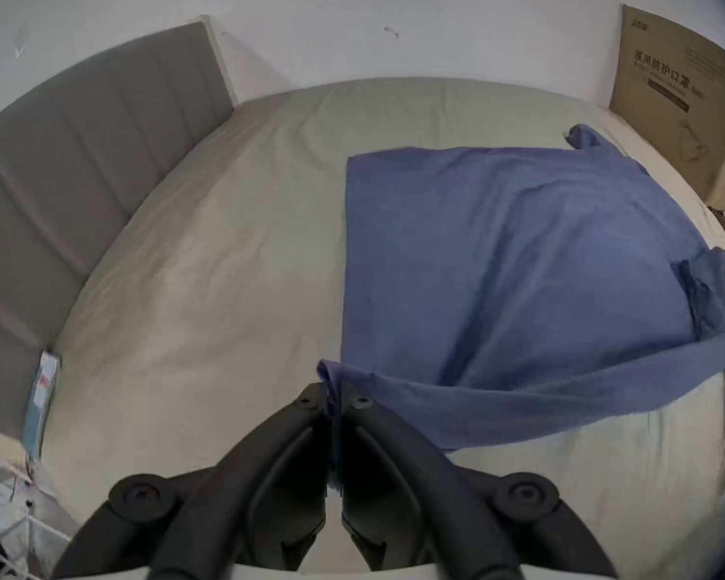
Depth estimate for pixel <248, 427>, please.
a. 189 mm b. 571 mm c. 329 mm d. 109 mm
a. 189 mm
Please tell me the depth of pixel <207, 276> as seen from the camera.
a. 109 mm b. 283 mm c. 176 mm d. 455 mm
b. 283 mm
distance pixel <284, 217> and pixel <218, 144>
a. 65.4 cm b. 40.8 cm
b. 40.8 cm
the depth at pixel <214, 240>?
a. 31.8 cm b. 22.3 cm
a. 31.8 cm
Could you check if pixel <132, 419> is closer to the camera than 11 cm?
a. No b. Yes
a. No
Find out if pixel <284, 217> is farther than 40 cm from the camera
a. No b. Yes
a. No
